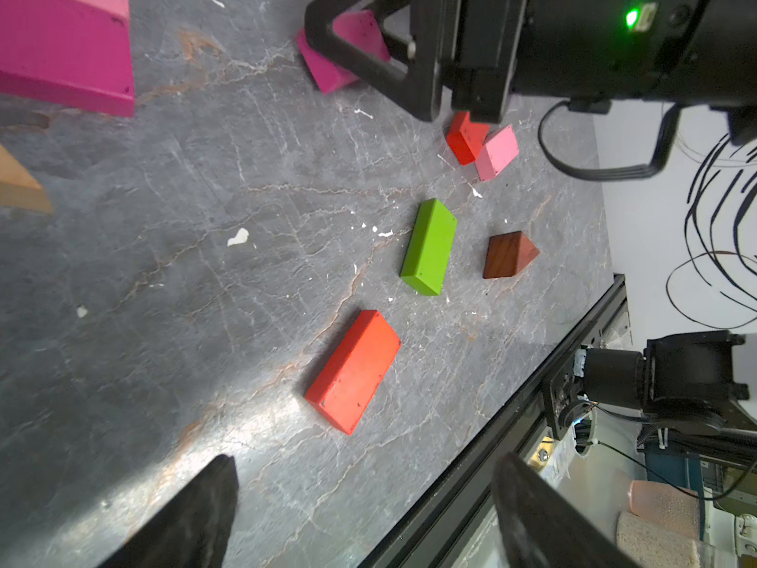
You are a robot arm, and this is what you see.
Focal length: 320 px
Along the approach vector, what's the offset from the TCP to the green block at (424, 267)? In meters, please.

Approximately 0.136 m.

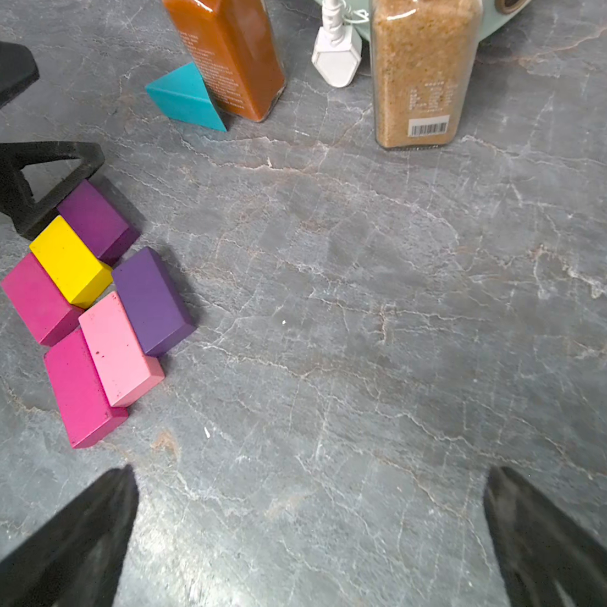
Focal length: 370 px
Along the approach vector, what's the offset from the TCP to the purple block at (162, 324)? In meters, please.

Approximately 0.121 m.

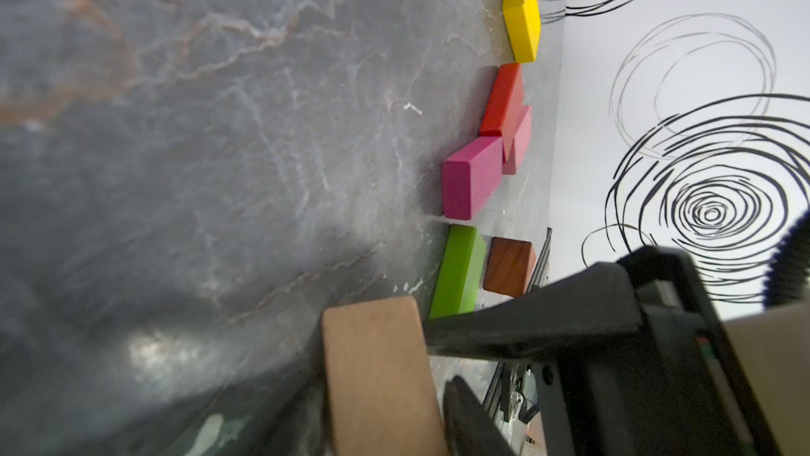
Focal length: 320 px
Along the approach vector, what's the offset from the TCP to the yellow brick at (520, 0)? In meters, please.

Approximately 0.187 m.

